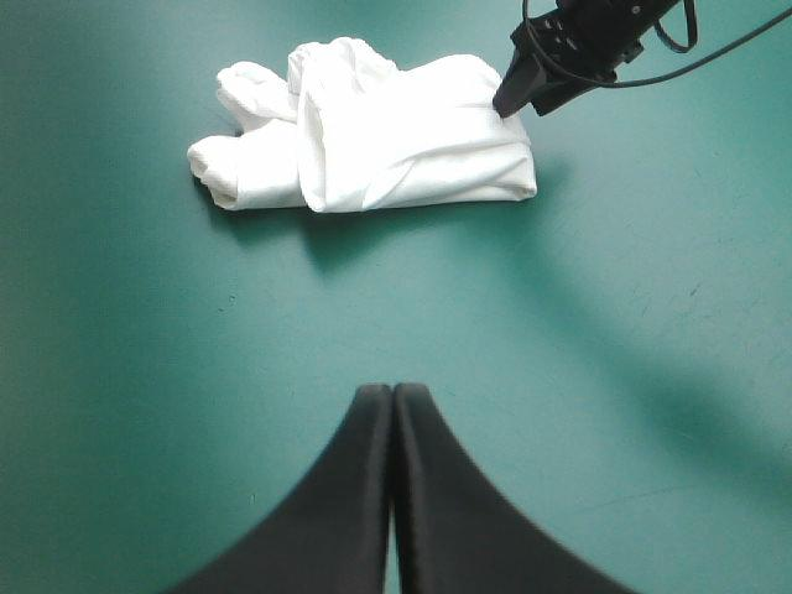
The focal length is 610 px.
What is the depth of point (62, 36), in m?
0.599
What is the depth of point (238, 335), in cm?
44.7
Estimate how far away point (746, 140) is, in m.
0.618
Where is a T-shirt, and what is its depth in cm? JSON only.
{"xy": [371, 154], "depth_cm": 47.6}
